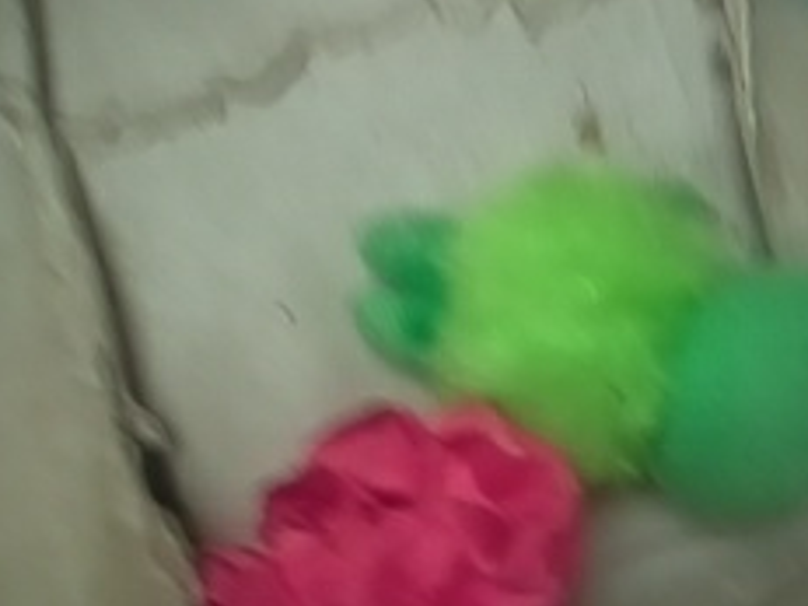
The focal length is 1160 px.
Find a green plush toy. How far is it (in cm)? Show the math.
Position in the image: (585, 303)
Edge pixels: (554, 441), (685, 190)
Span in the image = sqrt((685 - 554)^2 + (441 - 190)^2) = 283 px
Physical span: about 4.0 cm
Depth = focal length * physical span / span in the image = 1160 * 4.0 / 283 = 16.4 cm
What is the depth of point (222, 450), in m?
0.19
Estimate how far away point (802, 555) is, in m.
0.18
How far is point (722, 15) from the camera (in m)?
0.18
